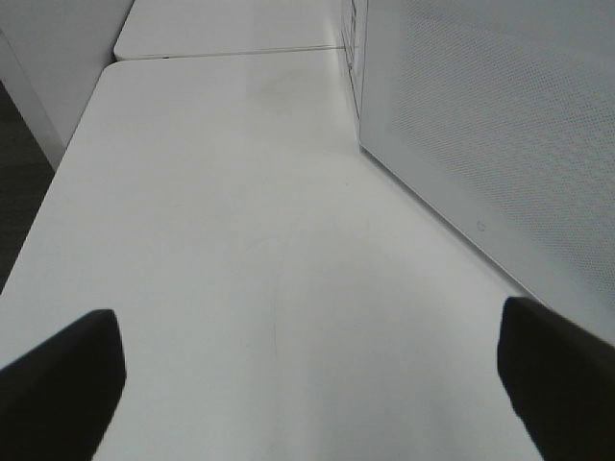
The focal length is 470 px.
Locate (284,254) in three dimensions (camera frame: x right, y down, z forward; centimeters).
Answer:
(-2.0, 4.3, 45.5)

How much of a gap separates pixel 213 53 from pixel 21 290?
42.8cm

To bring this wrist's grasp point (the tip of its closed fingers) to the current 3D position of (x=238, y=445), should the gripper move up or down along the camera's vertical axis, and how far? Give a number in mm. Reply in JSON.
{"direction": "down", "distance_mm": 136}

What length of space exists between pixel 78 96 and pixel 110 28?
17.0 cm

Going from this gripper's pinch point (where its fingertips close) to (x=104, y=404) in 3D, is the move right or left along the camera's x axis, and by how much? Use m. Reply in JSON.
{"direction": "left", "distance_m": 0.046}

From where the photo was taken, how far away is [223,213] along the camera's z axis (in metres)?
0.493

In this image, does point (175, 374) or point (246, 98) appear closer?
point (175, 374)

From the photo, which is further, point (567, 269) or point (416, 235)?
point (416, 235)

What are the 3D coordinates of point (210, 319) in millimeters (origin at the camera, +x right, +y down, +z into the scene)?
(-82, 95, 410)

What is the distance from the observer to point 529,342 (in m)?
0.106

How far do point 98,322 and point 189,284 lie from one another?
33.6cm

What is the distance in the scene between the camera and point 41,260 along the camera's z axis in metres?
0.462

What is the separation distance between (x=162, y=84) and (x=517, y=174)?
0.492 meters

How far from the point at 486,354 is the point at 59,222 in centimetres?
42.7

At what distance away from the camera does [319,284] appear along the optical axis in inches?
16.92

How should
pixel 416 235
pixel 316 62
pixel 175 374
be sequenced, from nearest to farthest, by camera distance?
pixel 175 374 < pixel 416 235 < pixel 316 62

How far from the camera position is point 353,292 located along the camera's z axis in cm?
42.3

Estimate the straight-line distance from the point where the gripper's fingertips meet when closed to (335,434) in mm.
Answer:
259

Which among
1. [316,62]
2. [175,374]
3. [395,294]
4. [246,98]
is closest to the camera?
[175,374]

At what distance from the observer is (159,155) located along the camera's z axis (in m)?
0.560

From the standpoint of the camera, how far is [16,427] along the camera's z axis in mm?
80

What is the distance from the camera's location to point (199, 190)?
1.698 feet

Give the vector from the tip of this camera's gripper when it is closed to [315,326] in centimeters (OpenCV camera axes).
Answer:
(0.8, 6.7, 28.1)

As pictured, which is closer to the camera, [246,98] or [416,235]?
[416,235]

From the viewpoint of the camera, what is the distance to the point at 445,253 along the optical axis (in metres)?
0.448

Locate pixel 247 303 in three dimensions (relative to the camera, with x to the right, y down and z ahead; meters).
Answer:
(-0.051, 0.083, 0.419)

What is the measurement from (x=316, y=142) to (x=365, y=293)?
0.214 meters
